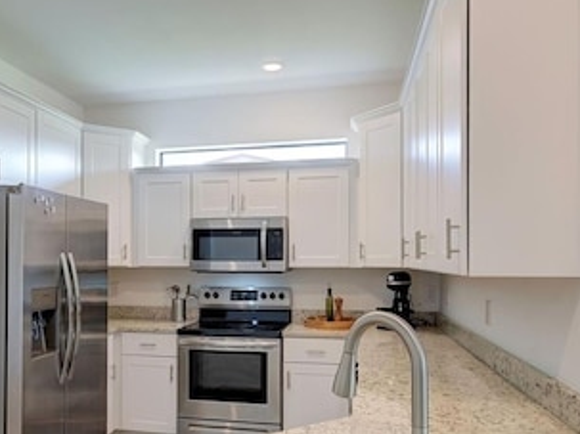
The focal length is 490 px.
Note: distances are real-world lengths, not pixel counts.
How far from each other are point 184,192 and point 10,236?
1.91 meters

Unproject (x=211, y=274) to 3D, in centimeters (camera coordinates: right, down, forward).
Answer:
(-69, 49, 409)

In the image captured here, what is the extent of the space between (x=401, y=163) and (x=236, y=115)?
151cm

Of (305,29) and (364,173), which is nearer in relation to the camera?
(305,29)

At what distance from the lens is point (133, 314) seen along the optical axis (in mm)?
4107

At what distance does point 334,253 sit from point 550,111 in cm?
238

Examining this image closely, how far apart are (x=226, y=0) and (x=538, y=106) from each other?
1678mm

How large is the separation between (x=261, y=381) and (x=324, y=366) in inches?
17.8

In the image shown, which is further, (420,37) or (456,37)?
(420,37)

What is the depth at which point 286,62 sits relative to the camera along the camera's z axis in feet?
11.5

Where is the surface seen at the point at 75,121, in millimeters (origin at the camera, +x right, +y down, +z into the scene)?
(-1703, -755, 3643)

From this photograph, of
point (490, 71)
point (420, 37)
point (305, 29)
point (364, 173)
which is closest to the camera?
point (490, 71)

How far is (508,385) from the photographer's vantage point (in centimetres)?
198

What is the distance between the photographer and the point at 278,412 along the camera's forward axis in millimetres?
3415

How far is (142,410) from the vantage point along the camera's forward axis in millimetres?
3461

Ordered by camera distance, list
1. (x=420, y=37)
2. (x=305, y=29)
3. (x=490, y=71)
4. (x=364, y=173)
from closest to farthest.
(x=490, y=71) < (x=420, y=37) < (x=305, y=29) < (x=364, y=173)

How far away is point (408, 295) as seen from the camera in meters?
3.93

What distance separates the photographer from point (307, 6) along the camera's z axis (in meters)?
2.73

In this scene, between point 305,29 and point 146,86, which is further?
point 146,86

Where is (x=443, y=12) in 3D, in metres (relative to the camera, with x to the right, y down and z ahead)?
(0.49, -0.69, 1.83)

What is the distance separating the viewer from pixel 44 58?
309cm

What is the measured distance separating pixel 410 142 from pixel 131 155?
2.21 meters

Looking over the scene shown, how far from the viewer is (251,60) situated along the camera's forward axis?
135 inches
